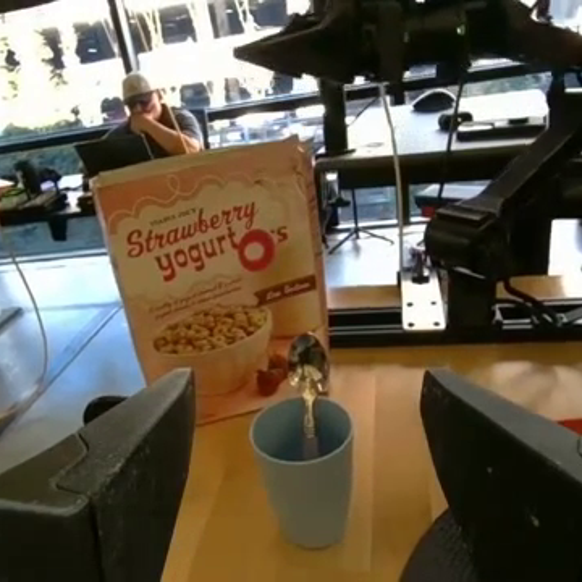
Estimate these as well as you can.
What's the approach distance from the fingertips to the cereal box at (209, 215) (mm)? No need to be exact. Digits only. 390
How far apart sideways are the gripper tips and the cereal box at (209, 215), and in what direction (mm)? No need to be exact. 58 left
